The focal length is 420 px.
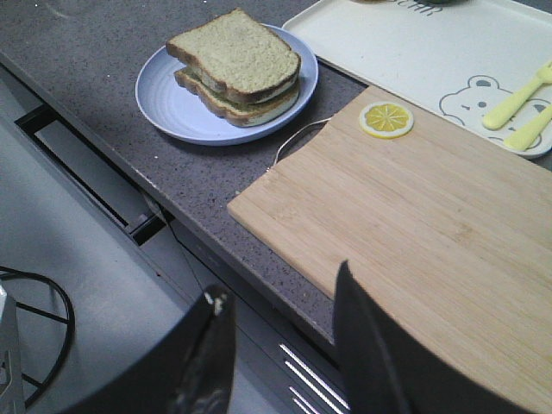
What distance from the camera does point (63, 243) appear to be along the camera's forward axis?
4.617 feet

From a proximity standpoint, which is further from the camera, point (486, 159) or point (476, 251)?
point (486, 159)

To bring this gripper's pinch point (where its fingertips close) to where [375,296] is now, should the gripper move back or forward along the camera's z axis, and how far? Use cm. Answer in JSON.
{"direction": "forward", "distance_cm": 23.2}

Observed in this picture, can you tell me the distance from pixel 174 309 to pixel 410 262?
1.00 meters

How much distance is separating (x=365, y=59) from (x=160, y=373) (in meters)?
0.55

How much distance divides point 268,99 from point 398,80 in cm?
16.8

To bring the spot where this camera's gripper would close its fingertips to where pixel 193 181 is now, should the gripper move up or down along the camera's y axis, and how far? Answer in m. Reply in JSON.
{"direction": "up", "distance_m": 0.049}

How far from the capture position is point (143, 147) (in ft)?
1.64

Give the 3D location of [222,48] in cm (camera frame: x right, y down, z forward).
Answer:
(-5.9, -17.5, 50.3)

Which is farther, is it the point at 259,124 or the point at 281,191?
the point at 259,124

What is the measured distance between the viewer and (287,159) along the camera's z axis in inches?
17.62

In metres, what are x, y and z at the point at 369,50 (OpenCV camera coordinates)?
(0.129, -0.196, 0.572)

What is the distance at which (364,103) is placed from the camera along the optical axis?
0.49 metres

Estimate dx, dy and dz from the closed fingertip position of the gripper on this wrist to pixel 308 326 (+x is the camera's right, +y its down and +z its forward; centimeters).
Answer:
(2.7, 7.8, 24.5)

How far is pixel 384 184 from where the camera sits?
1.371 ft

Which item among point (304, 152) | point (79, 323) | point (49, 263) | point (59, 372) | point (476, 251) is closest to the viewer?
point (476, 251)

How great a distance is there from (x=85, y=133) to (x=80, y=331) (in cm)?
87.6

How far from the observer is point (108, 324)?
122.8 cm

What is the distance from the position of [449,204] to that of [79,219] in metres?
1.35

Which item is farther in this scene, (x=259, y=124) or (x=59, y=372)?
(x=59, y=372)

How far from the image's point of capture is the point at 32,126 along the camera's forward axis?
2.903 ft

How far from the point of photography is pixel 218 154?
48.4 cm

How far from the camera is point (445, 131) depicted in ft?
1.49

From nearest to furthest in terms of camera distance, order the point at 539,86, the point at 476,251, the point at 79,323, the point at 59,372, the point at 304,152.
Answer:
the point at 476,251 → the point at 304,152 → the point at 539,86 → the point at 59,372 → the point at 79,323

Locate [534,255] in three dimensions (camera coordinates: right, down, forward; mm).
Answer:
(218, 49, 358)

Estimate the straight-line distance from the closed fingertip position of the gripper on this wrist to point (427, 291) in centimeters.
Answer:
26.5

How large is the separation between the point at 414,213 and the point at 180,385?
35.7 cm
